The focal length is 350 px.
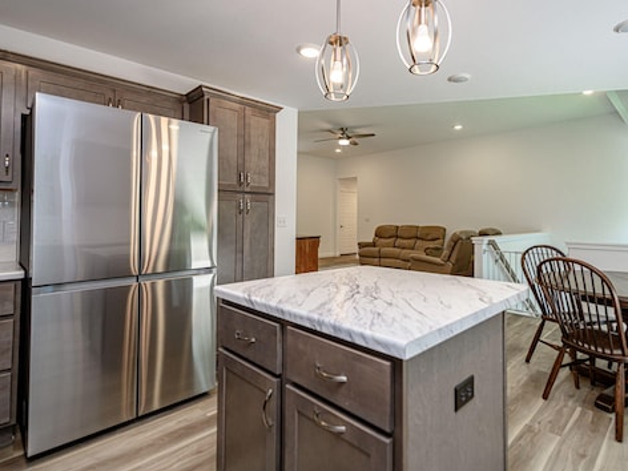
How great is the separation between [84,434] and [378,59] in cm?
305

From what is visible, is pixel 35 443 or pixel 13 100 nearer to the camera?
pixel 35 443

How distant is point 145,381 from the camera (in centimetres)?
219

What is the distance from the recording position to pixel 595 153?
5565 millimetres

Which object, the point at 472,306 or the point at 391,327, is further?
the point at 472,306

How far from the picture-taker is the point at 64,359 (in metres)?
1.95

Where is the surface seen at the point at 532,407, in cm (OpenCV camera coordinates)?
(142, 111, 207)

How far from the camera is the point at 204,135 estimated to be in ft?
7.97

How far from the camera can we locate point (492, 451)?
1125 millimetres

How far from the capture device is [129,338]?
6.98 feet

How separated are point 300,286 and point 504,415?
0.91m

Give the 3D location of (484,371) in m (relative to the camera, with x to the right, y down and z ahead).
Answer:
(0.57, 0.46, 1.09)

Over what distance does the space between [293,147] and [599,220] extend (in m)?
5.45

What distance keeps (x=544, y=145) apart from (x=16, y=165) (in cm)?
742

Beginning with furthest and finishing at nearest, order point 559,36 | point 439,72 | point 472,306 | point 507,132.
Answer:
point 507,132
point 439,72
point 559,36
point 472,306

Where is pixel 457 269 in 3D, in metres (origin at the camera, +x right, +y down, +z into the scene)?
(2.53, 0.60, 5.81)

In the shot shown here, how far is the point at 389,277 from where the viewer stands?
1672 mm

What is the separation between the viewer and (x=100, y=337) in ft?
6.70

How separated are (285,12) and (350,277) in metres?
1.62

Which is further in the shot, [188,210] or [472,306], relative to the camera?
[188,210]

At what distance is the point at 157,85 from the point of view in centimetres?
298

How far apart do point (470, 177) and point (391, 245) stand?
7.49 feet

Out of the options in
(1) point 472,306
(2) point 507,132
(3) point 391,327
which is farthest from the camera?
(2) point 507,132
